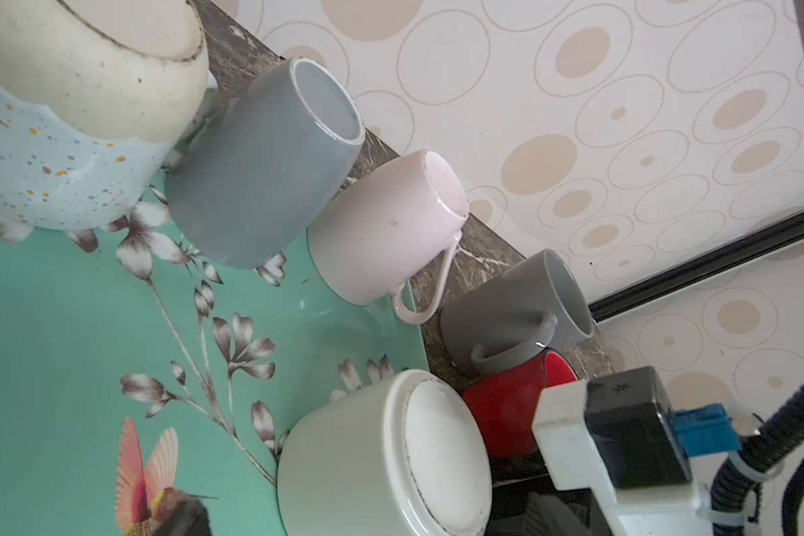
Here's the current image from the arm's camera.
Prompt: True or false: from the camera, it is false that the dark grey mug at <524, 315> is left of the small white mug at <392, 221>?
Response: true

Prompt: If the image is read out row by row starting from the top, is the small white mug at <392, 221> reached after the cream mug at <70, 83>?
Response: yes

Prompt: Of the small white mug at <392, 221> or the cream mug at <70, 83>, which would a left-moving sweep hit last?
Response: the cream mug

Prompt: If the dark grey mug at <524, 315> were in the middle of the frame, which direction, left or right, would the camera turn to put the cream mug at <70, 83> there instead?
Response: left

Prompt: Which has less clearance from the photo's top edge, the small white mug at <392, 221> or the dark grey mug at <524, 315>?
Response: the small white mug

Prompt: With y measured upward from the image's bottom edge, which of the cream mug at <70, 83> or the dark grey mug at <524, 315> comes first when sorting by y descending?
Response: the cream mug

